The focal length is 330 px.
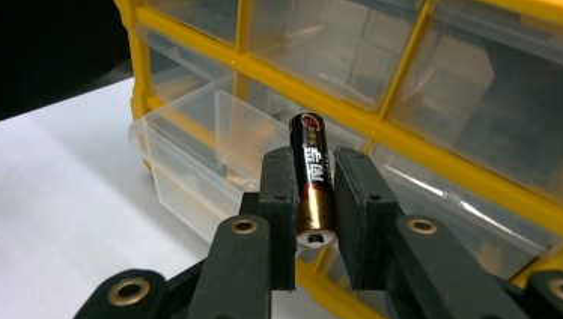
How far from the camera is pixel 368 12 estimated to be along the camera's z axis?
0.608 feet

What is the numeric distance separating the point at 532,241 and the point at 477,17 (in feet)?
0.424

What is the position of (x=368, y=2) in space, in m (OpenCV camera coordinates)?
(0.049, -0.089, 0.182)

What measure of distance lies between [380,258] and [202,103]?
0.198 m

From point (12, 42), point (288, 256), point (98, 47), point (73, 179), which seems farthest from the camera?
point (98, 47)

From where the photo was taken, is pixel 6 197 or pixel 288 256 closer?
pixel 288 256

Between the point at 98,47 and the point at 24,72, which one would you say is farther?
the point at 98,47

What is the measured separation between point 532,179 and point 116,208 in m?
0.398

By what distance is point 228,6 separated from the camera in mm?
245

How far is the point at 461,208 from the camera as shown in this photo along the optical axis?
0.661 feet

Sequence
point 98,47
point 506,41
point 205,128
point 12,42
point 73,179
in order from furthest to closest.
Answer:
point 98,47
point 12,42
point 73,179
point 205,128
point 506,41

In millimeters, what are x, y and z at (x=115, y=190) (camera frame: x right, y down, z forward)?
(-207, 38, 410)

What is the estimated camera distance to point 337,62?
0.214 metres

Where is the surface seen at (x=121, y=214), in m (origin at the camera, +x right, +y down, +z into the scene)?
(-0.187, 0.064, 0.385)

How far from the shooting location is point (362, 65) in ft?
0.669

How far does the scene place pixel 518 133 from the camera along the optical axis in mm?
169

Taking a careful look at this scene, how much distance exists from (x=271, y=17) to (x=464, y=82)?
131 mm

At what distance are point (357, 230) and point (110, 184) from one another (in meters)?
0.414

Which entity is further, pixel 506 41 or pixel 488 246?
pixel 488 246

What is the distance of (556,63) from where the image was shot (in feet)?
0.474

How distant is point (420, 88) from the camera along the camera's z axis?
18.8cm

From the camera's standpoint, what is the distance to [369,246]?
0.239 ft

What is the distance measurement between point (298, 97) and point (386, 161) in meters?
0.076
